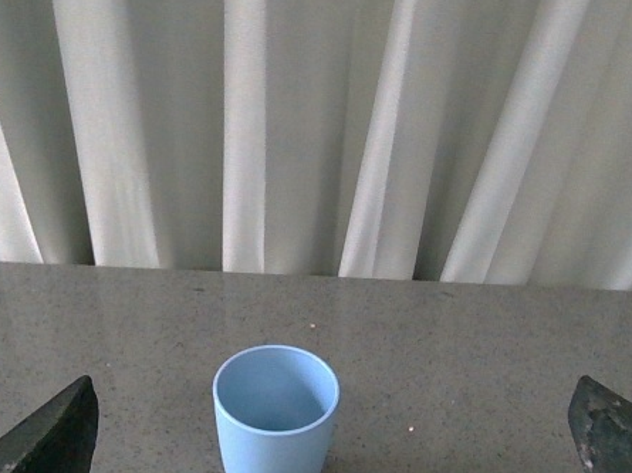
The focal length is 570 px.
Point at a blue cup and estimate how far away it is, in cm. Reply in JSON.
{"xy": [273, 391], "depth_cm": 39.4}
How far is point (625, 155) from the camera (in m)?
0.587
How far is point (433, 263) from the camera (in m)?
0.666
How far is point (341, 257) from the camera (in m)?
0.660
